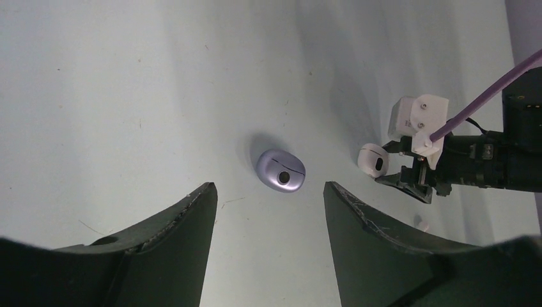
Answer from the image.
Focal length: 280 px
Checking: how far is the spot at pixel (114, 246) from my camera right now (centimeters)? 6.5 cm
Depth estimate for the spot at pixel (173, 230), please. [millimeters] 87 mm
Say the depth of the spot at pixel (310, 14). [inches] 15.3 in
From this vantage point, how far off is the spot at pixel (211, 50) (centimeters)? 32.3 cm
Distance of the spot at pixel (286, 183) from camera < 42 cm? Yes
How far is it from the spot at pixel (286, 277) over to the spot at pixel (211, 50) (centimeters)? 29.6 cm
